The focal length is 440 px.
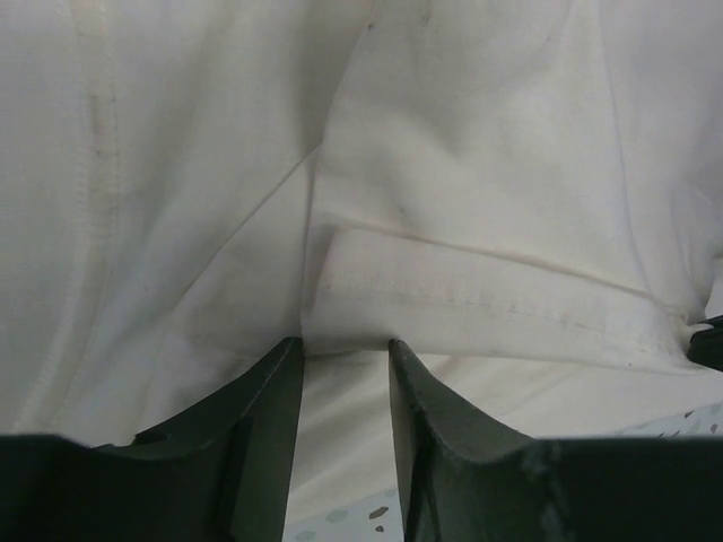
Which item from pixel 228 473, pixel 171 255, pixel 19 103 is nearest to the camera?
pixel 228 473

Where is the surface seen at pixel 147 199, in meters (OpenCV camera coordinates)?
(-0.060, -0.020, 0.119)

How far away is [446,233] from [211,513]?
0.362 ft

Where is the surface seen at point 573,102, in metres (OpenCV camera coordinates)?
(0.067, -0.057, 0.144)

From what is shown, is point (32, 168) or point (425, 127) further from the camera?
point (425, 127)

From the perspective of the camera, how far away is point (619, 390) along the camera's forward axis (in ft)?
0.821

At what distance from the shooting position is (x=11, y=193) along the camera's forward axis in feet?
0.349

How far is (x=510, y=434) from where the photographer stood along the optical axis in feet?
0.240

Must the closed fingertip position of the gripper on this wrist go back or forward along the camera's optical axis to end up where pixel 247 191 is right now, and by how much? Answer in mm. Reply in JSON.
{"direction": "back", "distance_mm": 24}

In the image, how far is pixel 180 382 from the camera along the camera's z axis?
0.138 meters

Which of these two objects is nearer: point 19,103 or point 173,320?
point 19,103

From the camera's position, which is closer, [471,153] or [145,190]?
[145,190]

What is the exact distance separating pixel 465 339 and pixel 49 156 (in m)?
0.133

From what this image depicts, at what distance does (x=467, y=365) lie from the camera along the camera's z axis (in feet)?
0.600

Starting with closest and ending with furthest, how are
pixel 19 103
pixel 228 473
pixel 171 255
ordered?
pixel 228 473, pixel 19 103, pixel 171 255

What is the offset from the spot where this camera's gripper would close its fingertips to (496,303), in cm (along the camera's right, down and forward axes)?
(5.3, -1.4, 0.7)

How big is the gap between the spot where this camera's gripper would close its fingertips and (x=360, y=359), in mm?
15

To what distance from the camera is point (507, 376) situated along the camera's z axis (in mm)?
197

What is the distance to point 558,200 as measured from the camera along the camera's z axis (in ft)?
0.508

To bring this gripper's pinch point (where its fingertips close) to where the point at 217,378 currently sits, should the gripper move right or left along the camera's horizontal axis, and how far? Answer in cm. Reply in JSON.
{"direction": "left", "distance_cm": 4.1}

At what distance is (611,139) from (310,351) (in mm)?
129

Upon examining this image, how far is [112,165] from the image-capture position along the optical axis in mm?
113

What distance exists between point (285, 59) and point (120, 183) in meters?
0.054

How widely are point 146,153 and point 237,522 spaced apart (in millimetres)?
92

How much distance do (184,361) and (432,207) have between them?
0.302 ft

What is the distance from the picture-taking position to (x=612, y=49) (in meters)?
0.152

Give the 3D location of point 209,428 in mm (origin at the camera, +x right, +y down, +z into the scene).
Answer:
(-28, 27, 76)
